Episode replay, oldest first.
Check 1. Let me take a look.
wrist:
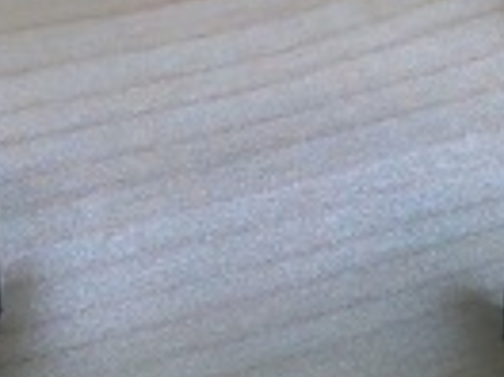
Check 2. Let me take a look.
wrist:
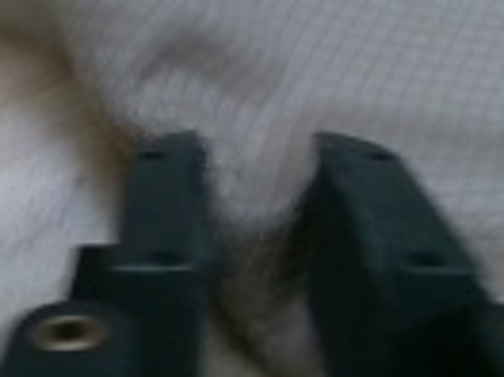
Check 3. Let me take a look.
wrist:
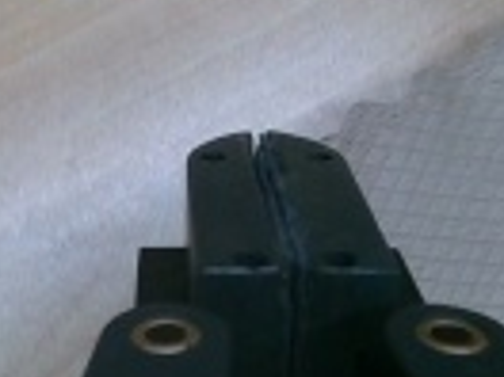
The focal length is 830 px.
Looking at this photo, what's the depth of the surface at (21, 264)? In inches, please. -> 5.2 inches, roughly.
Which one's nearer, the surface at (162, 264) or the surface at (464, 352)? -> Going with the surface at (464, 352).
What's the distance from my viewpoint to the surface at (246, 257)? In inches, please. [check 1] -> 4.3 inches, roughly.
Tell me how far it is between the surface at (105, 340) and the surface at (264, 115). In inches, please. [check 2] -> It comes to 2.0 inches.
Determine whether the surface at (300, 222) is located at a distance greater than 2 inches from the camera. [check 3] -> Yes
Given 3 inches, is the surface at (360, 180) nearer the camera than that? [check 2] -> No
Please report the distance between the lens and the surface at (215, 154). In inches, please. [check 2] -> Its depth is about 4.2 inches.
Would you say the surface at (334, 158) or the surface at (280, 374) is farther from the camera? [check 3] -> Looks like the surface at (334, 158).
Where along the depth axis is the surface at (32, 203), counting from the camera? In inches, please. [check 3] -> About 5.4 inches from the camera.
